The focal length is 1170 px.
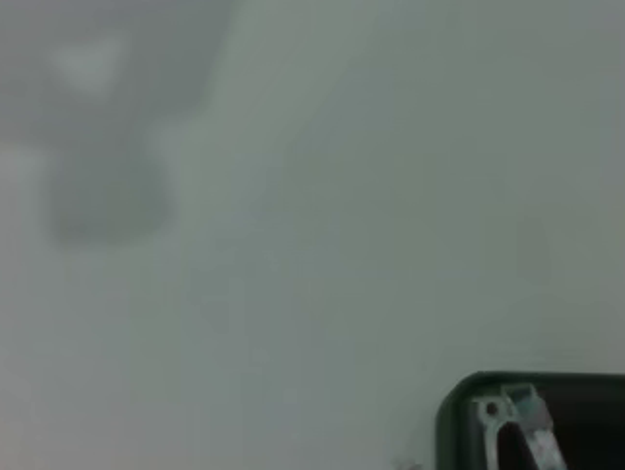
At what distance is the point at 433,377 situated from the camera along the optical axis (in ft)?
0.86

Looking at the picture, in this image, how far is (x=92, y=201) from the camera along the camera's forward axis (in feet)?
0.87

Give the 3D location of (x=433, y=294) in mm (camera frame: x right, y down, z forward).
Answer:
(28, 14, 270)

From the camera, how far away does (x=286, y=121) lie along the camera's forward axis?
278 mm

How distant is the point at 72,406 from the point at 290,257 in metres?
0.06

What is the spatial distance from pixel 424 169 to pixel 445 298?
3.2 centimetres

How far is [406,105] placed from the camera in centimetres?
28.5

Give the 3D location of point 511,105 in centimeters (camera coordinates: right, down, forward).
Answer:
(4.9, -3.2, 29.0)

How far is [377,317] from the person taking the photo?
26.6cm

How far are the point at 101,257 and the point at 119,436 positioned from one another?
0.130 feet

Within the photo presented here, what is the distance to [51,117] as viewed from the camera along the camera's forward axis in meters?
0.27

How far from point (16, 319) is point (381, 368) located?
0.08 m

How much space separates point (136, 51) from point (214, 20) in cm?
2.0

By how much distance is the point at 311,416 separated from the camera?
25.5 cm

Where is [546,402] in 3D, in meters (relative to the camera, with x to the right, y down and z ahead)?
(0.052, 0.037, 0.257)

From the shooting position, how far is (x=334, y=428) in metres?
0.26

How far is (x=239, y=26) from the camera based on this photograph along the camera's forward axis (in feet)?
0.93

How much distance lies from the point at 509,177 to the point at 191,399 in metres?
0.09
